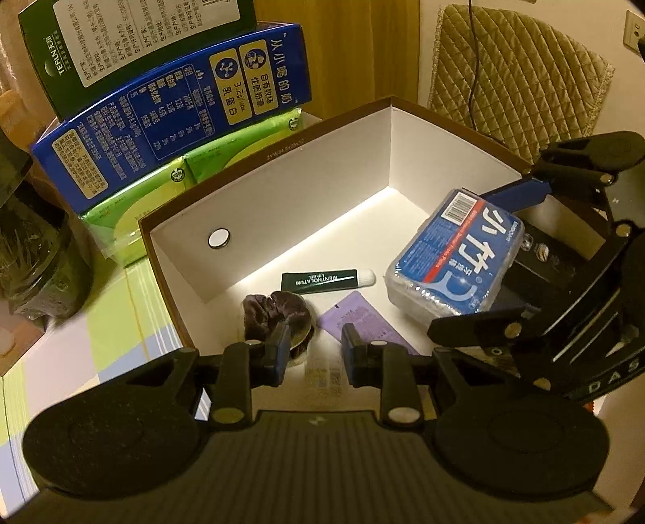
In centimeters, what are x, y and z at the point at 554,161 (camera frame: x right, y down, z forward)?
(14.6, -5.8, 13.5)

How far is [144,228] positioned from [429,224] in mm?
181

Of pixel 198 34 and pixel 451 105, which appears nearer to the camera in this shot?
pixel 198 34

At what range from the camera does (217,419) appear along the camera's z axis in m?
0.058

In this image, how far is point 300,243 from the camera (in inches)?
11.85

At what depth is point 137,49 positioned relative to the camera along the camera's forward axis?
6.83 inches

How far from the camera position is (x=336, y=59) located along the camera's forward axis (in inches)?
20.64

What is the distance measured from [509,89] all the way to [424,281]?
24.92 inches

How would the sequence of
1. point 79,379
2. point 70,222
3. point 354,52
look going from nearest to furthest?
point 79,379 < point 70,222 < point 354,52

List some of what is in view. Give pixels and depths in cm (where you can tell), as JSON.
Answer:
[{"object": "open white cardboard box", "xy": [302, 190], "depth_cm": 25.8}, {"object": "green lip-balm tube", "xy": [322, 280], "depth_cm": 26.2}, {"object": "quilted cushion", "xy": [516, 73], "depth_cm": 44.8}, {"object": "purple sachet", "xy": [358, 319]}, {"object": "dark scrunchie", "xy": [274, 310], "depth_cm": 22.3}, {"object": "white pill bottle", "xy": [322, 371], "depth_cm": 22.3}]

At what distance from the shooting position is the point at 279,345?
11.6cm

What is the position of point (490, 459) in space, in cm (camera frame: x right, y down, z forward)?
(3.4, 3.9, 4.1)

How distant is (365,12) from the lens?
48.2 cm

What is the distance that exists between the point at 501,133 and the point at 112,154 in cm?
73.4

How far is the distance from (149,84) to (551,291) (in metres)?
0.351

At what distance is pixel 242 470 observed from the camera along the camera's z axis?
4.4cm

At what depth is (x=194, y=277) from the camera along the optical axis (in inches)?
9.54

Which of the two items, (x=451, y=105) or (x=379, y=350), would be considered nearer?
(x=379, y=350)
